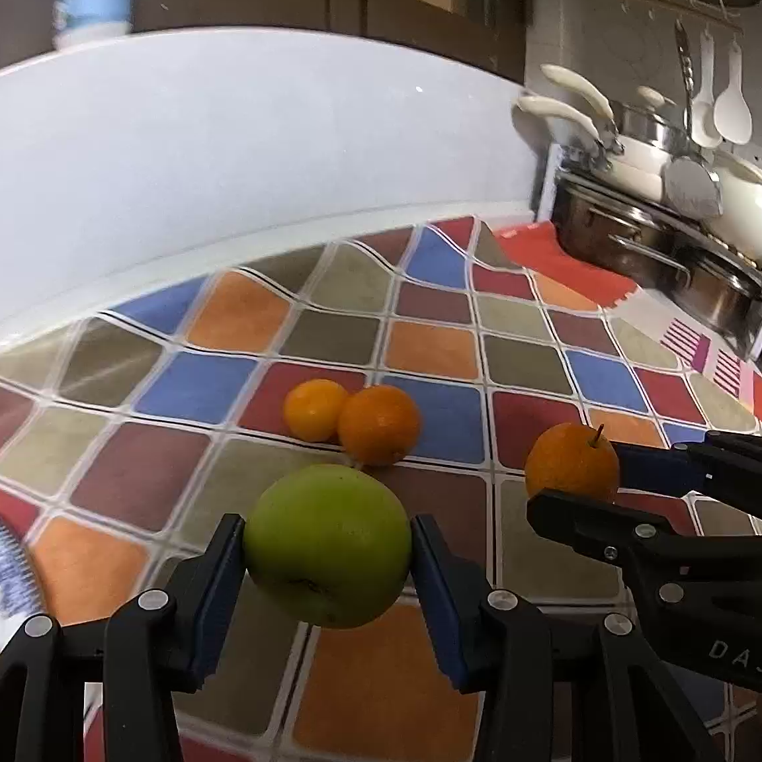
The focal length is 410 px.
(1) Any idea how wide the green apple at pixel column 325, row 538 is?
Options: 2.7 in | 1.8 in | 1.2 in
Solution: 1.8 in
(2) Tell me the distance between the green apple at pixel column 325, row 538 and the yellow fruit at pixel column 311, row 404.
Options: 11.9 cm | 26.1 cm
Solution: 11.9 cm
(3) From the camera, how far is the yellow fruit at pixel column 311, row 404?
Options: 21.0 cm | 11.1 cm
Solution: 21.0 cm
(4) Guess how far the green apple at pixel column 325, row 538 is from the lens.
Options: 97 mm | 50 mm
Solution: 97 mm
